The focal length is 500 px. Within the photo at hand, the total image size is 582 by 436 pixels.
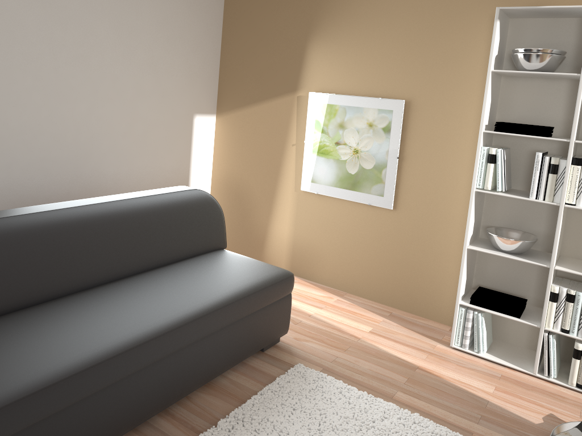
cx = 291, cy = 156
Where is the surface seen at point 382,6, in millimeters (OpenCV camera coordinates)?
(676, -1111, 3709)

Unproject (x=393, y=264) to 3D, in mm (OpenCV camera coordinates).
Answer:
(772, 815, 3766)

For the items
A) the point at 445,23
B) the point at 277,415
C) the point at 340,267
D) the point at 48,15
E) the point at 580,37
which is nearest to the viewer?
the point at 277,415

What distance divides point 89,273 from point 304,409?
125 centimetres

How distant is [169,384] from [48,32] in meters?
2.31

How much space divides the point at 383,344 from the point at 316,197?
4.30 ft

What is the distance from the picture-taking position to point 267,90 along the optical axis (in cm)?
433

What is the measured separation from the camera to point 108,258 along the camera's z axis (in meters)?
2.61

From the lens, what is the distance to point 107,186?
377cm

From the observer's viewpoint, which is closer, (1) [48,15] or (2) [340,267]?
(1) [48,15]

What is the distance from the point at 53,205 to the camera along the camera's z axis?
8.53 ft

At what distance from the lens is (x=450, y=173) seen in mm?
3495

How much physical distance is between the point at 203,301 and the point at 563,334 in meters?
2.05

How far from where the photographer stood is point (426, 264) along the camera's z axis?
3624 mm

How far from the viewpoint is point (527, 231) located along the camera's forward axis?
127 inches

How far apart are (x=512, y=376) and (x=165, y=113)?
311 centimetres

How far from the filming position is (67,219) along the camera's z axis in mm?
2522

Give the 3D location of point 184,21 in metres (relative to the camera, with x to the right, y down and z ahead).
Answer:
(-0.89, -1.13, 4.18)

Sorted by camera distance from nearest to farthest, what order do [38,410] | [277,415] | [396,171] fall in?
1. [38,410]
2. [277,415]
3. [396,171]

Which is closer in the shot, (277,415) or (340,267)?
(277,415)

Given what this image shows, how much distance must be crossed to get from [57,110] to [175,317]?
5.98 feet

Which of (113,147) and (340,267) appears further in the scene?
(340,267)

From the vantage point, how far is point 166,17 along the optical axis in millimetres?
4014
